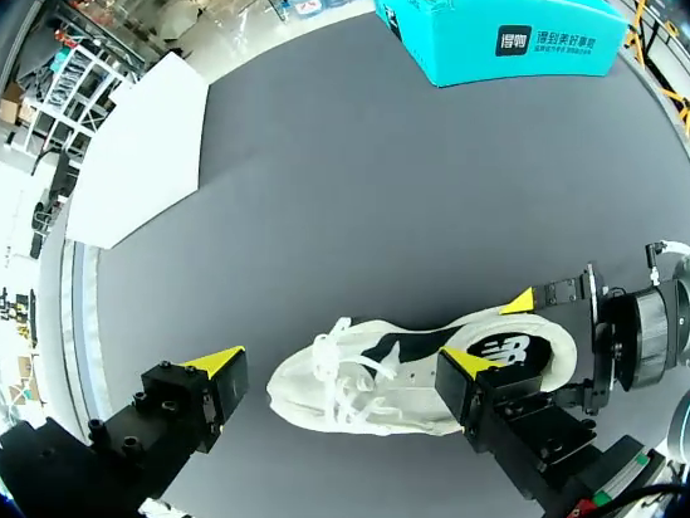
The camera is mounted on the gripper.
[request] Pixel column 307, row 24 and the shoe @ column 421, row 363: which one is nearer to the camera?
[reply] The shoe @ column 421, row 363 is nearer the lens.
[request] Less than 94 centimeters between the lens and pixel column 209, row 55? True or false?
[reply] False
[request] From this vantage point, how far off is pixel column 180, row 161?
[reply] It's roughly 35.3 centimeters from the lens.
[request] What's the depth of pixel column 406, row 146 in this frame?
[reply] The depth is 30.3 centimeters.
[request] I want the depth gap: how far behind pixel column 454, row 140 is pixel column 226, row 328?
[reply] Roughly 4.7 centimeters farther from the camera.
